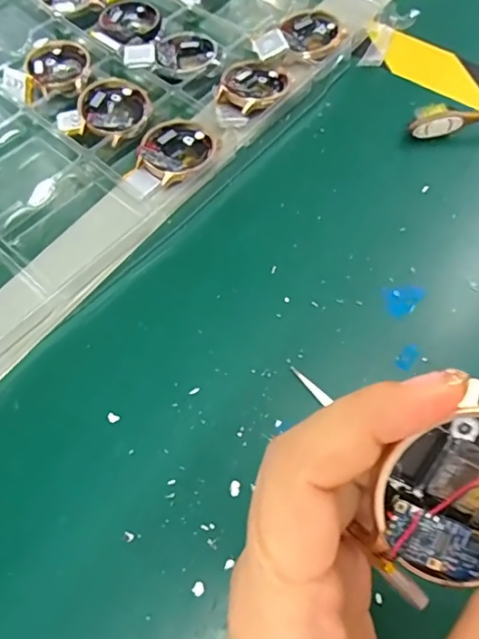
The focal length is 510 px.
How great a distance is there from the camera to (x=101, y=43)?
347 millimetres

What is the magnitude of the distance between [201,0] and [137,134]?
0.490ft

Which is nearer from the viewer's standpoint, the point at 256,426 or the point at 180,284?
the point at 256,426

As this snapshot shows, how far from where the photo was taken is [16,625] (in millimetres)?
204

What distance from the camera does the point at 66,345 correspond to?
10.15 inches

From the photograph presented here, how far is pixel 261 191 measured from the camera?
29.4 centimetres

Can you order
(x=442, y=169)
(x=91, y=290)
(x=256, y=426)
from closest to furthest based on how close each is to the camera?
1. (x=256, y=426)
2. (x=91, y=290)
3. (x=442, y=169)

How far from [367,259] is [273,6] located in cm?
24.8

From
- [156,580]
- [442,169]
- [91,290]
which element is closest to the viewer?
[156,580]

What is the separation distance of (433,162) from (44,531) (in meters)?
0.285

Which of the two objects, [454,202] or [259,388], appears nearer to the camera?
[259,388]

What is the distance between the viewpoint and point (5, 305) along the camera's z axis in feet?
0.880

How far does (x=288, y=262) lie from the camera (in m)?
0.276

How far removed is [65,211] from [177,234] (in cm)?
6.9

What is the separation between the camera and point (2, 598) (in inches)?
8.22

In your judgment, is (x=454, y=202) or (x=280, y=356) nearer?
(x=280, y=356)

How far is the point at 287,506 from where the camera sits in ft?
0.365

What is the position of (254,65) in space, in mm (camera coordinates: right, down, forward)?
(10, -168, 335)

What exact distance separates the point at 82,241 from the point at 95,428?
0.360 ft

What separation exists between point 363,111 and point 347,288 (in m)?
0.132

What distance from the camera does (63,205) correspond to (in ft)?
0.977

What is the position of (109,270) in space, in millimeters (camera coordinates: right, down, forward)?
(-71, -27, 278)

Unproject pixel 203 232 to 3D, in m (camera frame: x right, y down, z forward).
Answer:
(-0.020, -0.049, 0.285)
